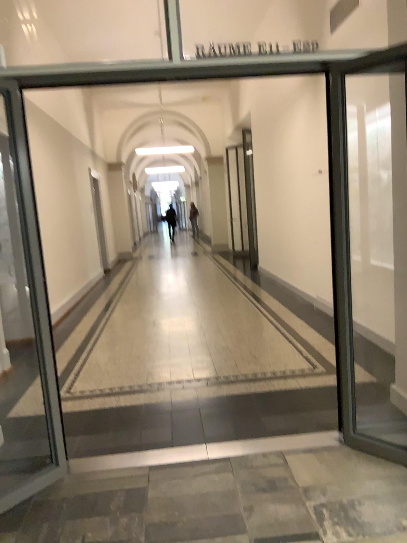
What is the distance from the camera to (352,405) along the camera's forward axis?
258 centimetres

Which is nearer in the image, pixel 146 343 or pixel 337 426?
pixel 337 426

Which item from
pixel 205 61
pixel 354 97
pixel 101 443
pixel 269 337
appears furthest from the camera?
pixel 269 337

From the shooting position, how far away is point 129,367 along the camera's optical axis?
4148mm

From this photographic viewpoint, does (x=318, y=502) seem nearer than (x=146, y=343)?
Yes

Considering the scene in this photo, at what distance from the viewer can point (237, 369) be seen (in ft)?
12.8

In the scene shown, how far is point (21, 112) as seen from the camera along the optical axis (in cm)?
225

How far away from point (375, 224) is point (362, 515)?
290 cm

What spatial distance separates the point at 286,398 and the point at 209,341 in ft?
5.11

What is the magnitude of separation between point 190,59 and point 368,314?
313cm

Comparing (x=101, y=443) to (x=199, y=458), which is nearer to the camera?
(x=199, y=458)

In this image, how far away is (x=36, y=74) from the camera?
2.33 metres

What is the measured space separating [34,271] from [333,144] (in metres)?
1.71

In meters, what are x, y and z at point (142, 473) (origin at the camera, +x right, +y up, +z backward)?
(-0.34, -1.11, -2.47)

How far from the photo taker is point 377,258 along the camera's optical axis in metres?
4.32

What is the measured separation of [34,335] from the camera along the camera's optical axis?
2441mm

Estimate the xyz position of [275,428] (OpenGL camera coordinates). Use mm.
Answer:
(447, -994, -2840)

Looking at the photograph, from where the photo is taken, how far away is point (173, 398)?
340cm

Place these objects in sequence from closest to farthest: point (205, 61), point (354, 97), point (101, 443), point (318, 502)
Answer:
point (318, 502), point (205, 61), point (101, 443), point (354, 97)

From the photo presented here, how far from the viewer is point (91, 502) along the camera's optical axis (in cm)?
224

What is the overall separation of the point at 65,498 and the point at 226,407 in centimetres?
126

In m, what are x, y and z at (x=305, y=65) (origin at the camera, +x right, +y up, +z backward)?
(0.53, 1.08, -2.39)

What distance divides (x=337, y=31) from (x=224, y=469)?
4.32m
